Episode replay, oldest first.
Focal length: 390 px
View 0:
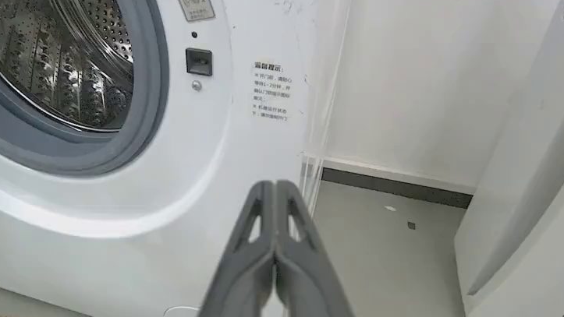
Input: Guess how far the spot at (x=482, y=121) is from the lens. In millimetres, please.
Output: 806 mm
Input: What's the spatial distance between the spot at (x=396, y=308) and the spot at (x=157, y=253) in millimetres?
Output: 464 mm
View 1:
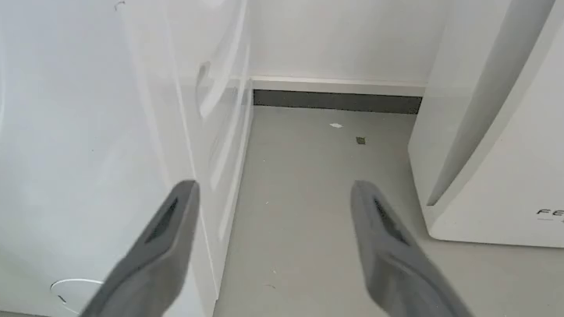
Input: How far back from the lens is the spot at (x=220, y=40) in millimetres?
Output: 435 mm
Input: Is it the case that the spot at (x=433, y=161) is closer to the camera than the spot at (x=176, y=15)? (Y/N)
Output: N
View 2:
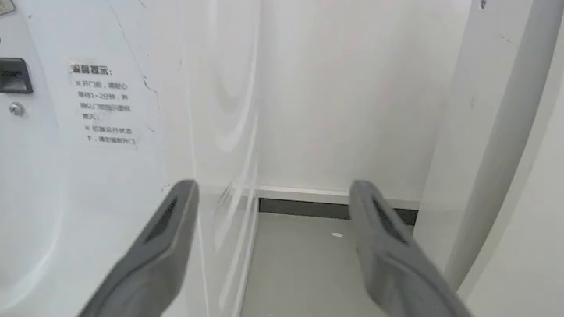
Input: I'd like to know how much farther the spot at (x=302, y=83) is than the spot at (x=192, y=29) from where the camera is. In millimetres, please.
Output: 466 mm
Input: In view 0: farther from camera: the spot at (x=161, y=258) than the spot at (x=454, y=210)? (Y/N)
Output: N
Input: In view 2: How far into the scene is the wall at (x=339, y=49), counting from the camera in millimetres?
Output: 699 mm
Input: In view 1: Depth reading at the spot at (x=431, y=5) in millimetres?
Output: 679 mm
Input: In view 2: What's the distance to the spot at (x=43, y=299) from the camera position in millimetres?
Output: 303 mm
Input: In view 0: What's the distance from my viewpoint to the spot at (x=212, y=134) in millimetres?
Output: 367 mm
